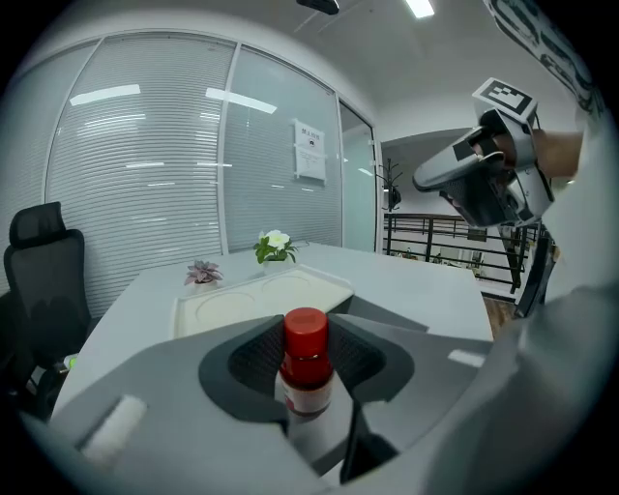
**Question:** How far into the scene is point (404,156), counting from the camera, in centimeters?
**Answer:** 235.5

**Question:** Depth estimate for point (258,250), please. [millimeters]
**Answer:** 392

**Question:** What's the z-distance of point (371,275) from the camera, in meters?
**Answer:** 0.445

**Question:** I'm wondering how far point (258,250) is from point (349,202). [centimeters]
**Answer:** 144.3

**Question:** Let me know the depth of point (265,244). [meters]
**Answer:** 0.385

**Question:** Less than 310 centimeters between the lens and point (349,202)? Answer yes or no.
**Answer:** Yes

